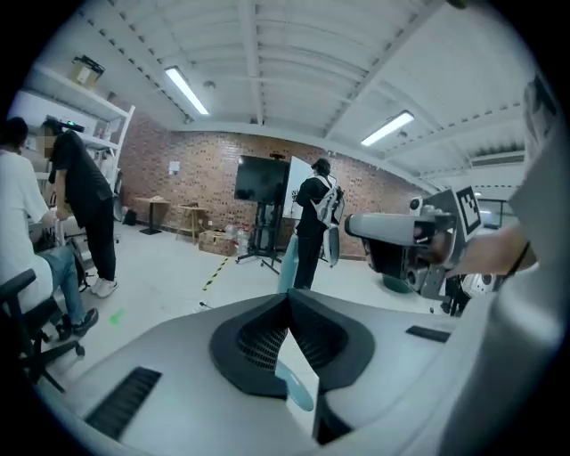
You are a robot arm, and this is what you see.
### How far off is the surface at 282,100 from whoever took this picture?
195 centimetres

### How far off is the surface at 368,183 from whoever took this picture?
306 centimetres

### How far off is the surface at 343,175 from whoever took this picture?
295 centimetres

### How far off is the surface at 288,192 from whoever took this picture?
181 centimetres

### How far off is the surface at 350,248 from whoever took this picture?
322 centimetres

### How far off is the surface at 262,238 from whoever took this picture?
267 centimetres

